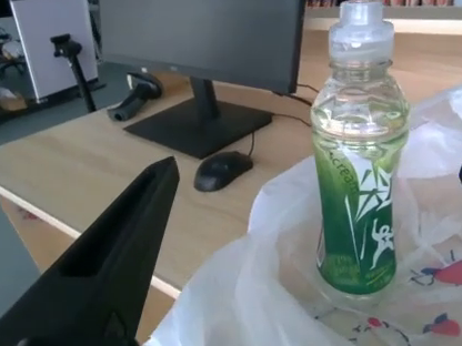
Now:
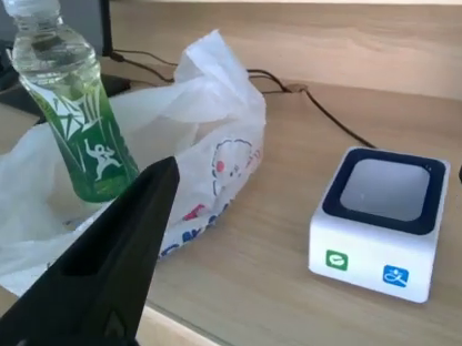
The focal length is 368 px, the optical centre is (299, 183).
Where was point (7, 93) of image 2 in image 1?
[137, 123]
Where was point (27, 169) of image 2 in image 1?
[269, 246]
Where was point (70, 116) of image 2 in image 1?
[373, 192]
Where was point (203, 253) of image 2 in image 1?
out of view
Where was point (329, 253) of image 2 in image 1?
out of view
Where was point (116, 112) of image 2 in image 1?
hidden
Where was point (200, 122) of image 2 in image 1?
[417, 178]
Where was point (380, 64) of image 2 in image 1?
out of view
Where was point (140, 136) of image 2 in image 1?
hidden
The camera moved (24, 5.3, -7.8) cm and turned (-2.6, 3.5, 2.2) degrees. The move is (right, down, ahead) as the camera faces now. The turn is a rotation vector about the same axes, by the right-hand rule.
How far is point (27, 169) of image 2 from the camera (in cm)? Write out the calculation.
Match in image 1: (269, 246)
Lens distortion: small
Without the rotation = (269, 246) rotated by (2.6, -3.5, -2.2) degrees = (249, 231)
Parallax in x = 249 - 27 = 222 px
Pixels from centre = 249 - 299 = -50 px
Depth = (focal length * move right - pixels from centre * move ahead) / parallax = (368 * 24 - (-50) * (-7.8)) / 222 = (8832 - 390) / 222 = 8442 / 222 = 38.0 cm
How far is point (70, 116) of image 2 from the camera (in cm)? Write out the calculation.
Match in image 1: (373, 192)
Lens distortion: small
Without the rotation = (373, 192) rotated by (2.6, -3.5, -2.2) degrees = (350, 173)
Parallax in x = 350 - 70 = 280 px
Pixels from centre = 350 - 299 = 51 px
Depth = (focal length * move right - pixels from centre * move ahead) / parallax = (368 * 24 - 51 * (-7.8)) / 280 = (8832 - (-397.8)) / 280 = 9229.8 / 280 = 33.0 cm
